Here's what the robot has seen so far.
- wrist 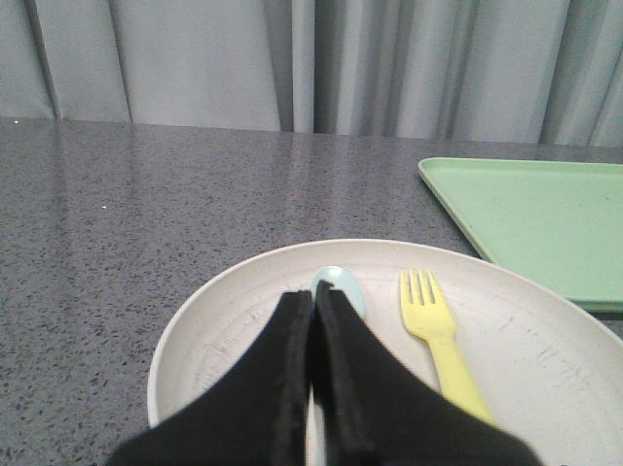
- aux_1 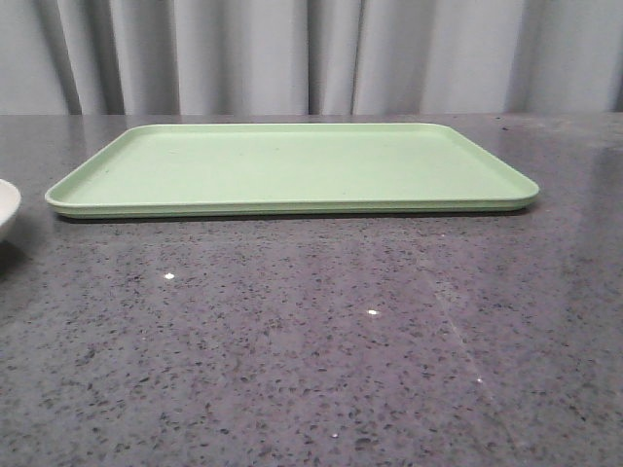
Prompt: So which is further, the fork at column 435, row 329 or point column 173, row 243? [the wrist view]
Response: Point column 173, row 243

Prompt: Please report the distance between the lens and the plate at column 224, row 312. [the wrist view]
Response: 237 mm

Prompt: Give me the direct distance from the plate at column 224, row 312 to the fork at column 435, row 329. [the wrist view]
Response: 107 mm

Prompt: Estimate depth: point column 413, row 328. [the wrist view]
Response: 247 mm

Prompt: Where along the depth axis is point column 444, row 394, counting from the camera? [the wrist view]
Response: 200 mm

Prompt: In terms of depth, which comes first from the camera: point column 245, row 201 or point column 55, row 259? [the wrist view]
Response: Point column 55, row 259

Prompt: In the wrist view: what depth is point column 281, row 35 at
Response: 592 mm

